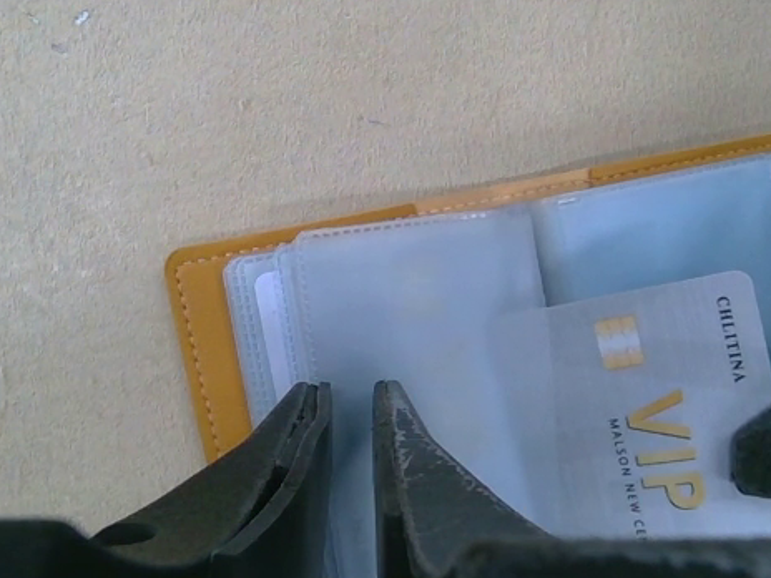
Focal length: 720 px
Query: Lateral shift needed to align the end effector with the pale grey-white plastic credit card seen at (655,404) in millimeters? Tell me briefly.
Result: 63 mm right.
